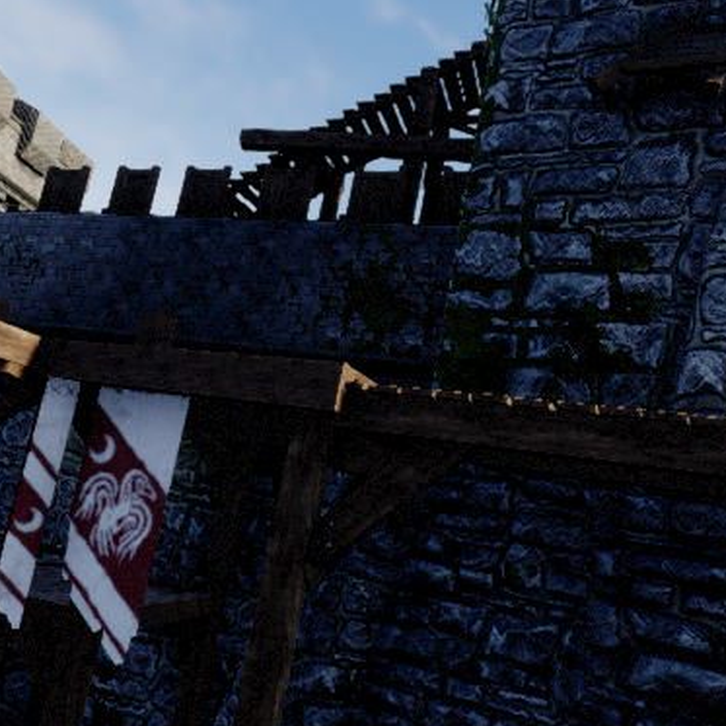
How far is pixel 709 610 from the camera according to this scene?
5.78 metres

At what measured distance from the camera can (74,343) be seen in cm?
672

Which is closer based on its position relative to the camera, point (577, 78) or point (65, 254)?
point (577, 78)

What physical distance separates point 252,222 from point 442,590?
8.38 m

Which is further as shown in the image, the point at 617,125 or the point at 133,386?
the point at 617,125

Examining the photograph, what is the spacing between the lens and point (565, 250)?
8.03 meters

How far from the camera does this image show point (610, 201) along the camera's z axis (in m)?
7.98

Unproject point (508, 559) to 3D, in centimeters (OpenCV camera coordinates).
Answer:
(164, 222, 671)

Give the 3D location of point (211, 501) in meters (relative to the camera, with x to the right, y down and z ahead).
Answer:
(-2.85, 2.66, 11.78)

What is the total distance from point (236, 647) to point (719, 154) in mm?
10549

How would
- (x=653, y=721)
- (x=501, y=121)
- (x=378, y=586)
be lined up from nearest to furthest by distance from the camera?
(x=653, y=721) → (x=378, y=586) → (x=501, y=121)

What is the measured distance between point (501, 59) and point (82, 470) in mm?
7822

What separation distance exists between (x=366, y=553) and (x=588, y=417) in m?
3.49

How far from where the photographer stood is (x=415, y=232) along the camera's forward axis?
1137 centimetres

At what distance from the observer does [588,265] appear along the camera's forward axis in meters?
7.85

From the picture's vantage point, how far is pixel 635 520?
638cm

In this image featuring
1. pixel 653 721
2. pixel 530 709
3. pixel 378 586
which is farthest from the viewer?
pixel 378 586

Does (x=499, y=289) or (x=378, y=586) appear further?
(x=499, y=289)

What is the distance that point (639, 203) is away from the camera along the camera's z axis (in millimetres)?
7816

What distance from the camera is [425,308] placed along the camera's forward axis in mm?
10903

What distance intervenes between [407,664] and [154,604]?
4362mm

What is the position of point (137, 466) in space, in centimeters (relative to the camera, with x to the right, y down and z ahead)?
(-232, 109, 650)

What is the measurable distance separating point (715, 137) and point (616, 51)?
188cm
